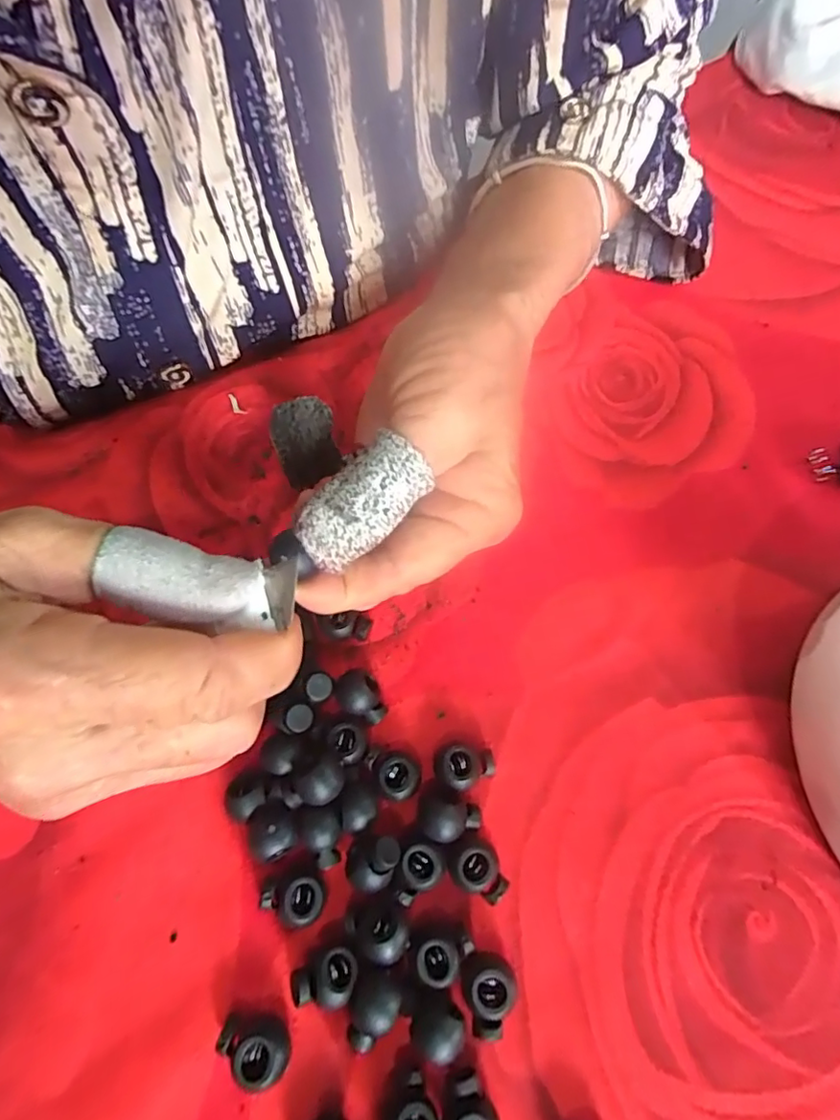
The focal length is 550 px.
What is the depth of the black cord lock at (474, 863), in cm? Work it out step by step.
Opposite edges: (453, 843), (504, 894)
Physical span ≈ 2.2 cm
Span in the image = sqrt((504 - 453)^2 + (894 - 843)^2) = 72 px
Depth = focal length * physical span / span in the image = 550 * 2.2 / 72 = 16.8 cm
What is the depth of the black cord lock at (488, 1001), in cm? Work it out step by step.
Opposite edges: (479, 950), (496, 1039)
Physical span ≈ 2.6 cm
Span in the image = sqrt((496 - 479)^2 + (1039 - 950)^2) = 91 px
Depth = focal length * physical span / span in the image = 550 * 2.6 / 91 = 15.7 cm
